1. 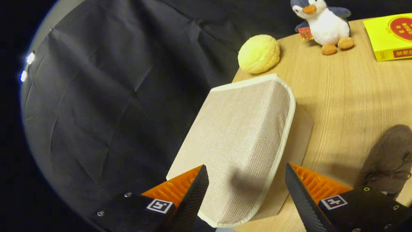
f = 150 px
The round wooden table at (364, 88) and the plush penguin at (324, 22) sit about 237 mm from each other.
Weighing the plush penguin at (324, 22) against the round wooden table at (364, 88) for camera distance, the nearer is the round wooden table.
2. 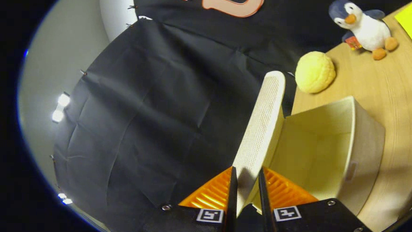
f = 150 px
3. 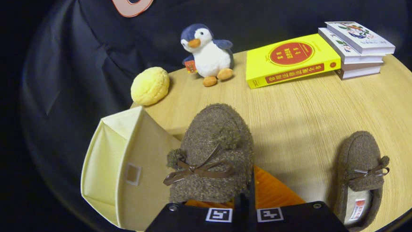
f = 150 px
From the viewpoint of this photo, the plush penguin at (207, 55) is 456 mm away.
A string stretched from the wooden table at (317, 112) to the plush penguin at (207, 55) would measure 371 mm.
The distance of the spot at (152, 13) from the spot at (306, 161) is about 889 mm.
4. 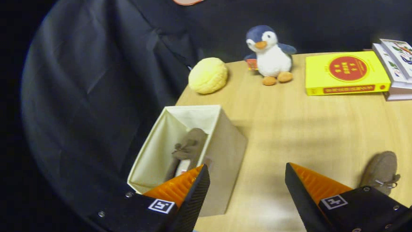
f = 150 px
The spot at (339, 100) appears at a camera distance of 316 mm.
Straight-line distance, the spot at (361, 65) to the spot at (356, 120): 204 mm.
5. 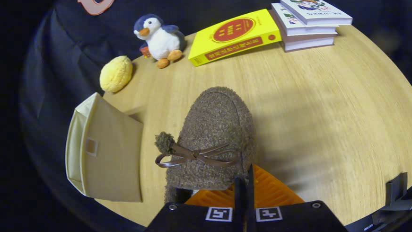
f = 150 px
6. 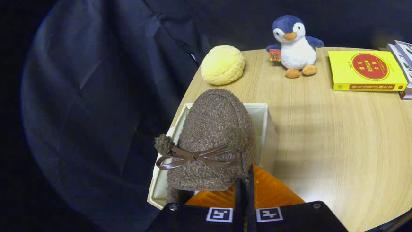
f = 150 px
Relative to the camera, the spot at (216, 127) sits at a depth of 150 mm.
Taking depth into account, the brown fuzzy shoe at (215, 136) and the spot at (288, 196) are 86 mm apart.
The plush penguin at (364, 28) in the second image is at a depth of 172 mm.
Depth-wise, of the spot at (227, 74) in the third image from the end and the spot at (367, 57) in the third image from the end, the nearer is the spot at (367, 57) in the third image from the end.
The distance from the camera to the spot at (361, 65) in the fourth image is 261 mm.
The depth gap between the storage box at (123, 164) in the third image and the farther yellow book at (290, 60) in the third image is 150 mm.
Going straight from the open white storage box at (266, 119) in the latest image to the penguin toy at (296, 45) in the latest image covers 327 mm.
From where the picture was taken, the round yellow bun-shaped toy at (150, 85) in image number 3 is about 533 mm away.
